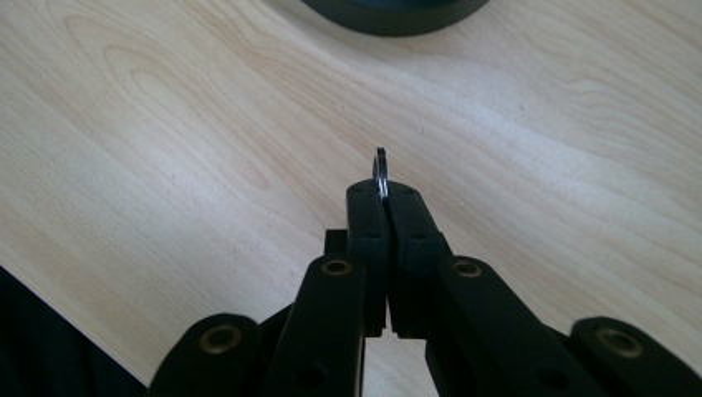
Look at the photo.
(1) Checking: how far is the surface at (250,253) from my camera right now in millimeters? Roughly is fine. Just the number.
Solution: 204
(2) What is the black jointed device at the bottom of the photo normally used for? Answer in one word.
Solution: Gripping
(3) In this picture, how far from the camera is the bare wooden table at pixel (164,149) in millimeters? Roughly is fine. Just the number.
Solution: 207
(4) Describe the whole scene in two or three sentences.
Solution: A black jointed gripper reaches in from the bottom of the view over a pale surface with a wood-grain pattern. A small, thin, shiny item sticks out from between its fingertips. The rounded edge of a dark object shows at the top, and there is a dark area in the lower left corner.
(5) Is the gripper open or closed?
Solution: The gripper is closed, or very nearly so, with a thin item between its fingertips.
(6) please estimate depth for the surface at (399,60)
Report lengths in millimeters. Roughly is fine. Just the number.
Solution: 201
